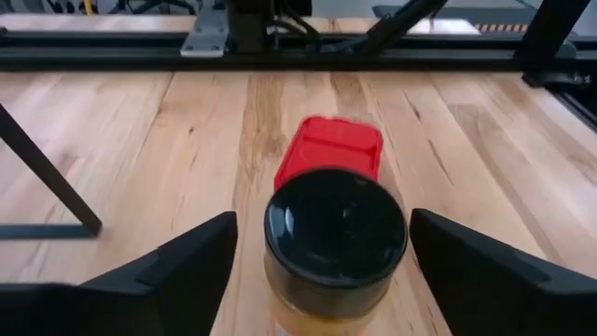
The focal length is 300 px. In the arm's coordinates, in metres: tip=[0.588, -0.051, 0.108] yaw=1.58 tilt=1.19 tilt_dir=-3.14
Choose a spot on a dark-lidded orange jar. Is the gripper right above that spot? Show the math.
Dark-lidded orange jar: at (337, 234)
Where the gripper would land: (328, 223)
Gap right in the image ≈ 0.001 m
Gap up in the image ≈ -0.015 m
Image right, in the arm's axes = (cos(yaw), sin(yaw)) = (cos(1.58), sin(1.58)) = (-0.009, 1.000)
Image up, in the arm's axes = (-sin(yaw), cos(yaw)) = (-1.000, -0.009)
Move = gap right × image right + gap up × image up = 0.001 × (-0.009, 1.000) + (-0.015) × (-1.000, -0.009) = (0.015, 0.001) m
Goal = tip + move = (0.588, -0.051) + (0.015, 0.001) = (0.603, -0.050) m
Distance to move = √(0.015² + 0.001²) = 0.015 m
Lined up (within 0.02 m)? 0.015 < 0.02, so yes
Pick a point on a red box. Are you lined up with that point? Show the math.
Red box: at (337, 143)
Where the gripper would land: (328, 223)
Gap right in the image ≈ 0.010 m
Gap up in the image ≈ 0.061 m
Image right, in the arm's axes = (cos(yaw), sin(yaw)) = (cos(1.58), sin(1.58)) = (-0.009, 1.000)
Image up, in the arm's axes = (-sin(yaw), cos(yaw)) = (-1.000, -0.009)
Move = gap right × image right + gap up × image up = 0.010 × (-0.009, 1.000) + 0.061 × (-1.000, -0.009) = (-0.061, 0.009) m
Goal = tip + move = (0.588, -0.051) + (-0.061, 0.009) = (0.527, -0.042) m
Distance to move = √((-0.061)² + 0.009²) = 0.062 m
Lined up (within 0.02 m)? 0.062 ≥ 0.02, so no
